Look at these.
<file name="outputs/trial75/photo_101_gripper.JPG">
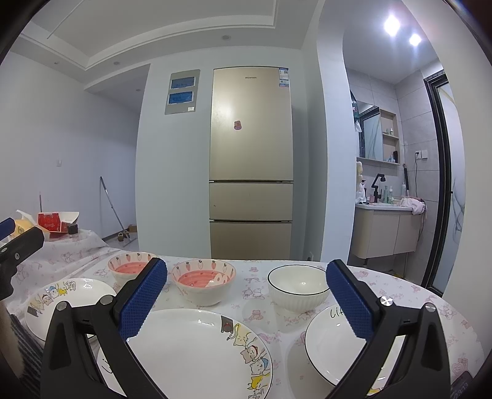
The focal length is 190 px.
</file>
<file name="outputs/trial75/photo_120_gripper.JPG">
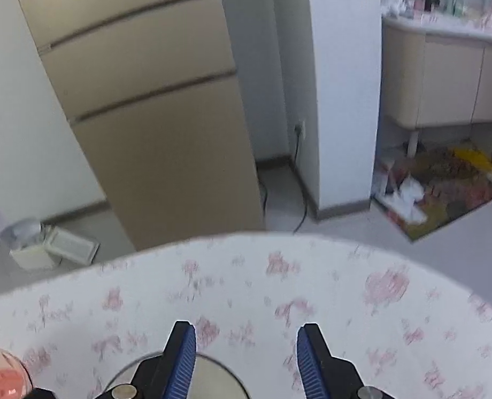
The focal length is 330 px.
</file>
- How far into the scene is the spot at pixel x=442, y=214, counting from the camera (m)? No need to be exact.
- About 1.32 m
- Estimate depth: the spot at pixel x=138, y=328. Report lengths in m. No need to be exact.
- About 0.30 m
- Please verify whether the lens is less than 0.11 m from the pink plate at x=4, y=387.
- No
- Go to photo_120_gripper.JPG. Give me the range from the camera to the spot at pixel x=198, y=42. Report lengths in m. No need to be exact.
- About 0.81 m
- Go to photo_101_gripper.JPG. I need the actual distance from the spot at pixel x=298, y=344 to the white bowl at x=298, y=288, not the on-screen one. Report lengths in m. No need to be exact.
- About 0.13 m
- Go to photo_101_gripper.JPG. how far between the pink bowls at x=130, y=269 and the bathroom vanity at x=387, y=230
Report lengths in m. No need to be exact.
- About 1.62 m
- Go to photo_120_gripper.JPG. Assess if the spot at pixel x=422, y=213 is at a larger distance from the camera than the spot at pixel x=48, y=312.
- Yes
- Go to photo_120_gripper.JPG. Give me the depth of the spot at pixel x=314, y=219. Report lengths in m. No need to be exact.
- About 1.41 m
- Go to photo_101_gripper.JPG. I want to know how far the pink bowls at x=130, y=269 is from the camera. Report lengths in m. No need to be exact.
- About 0.36 m
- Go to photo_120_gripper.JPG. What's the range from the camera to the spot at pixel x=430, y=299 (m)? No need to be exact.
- About 0.28 m
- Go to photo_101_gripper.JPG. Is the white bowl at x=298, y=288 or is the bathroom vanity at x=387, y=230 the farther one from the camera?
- The bathroom vanity
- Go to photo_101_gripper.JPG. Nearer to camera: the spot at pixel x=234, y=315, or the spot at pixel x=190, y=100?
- The spot at pixel x=234, y=315
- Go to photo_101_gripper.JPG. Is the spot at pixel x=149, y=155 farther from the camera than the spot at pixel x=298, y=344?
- Yes
